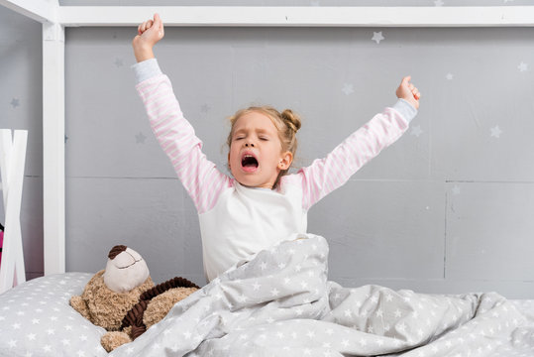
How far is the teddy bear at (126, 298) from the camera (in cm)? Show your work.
Edge pixels: (106, 351), (191, 281)
Physical size ≈ 23.4 cm
Size in the image = sqrt((191 - 106)^2 + (351 - 281)^2) = 110 px
Focal length ≈ 570 px
Depth = focal length * physical size / size in the image = 570 * 23.4 / 110 = 121.3 cm
